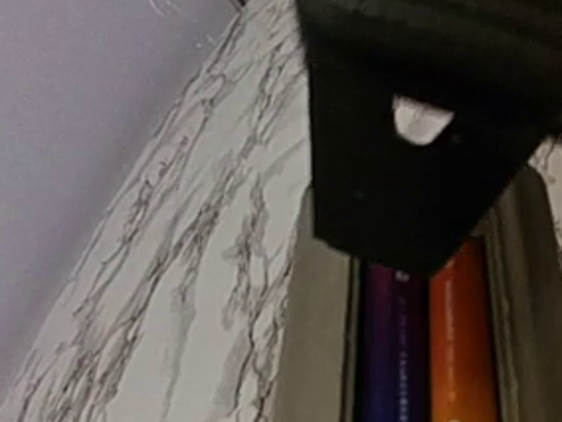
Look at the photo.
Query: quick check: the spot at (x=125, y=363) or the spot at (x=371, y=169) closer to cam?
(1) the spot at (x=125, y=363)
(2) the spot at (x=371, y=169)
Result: (2) the spot at (x=371, y=169)
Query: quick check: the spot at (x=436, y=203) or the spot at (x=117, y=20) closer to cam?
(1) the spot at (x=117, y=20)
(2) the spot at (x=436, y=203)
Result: (2) the spot at (x=436, y=203)
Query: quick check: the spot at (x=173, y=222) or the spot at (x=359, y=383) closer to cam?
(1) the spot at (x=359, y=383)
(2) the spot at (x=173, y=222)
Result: (1) the spot at (x=359, y=383)
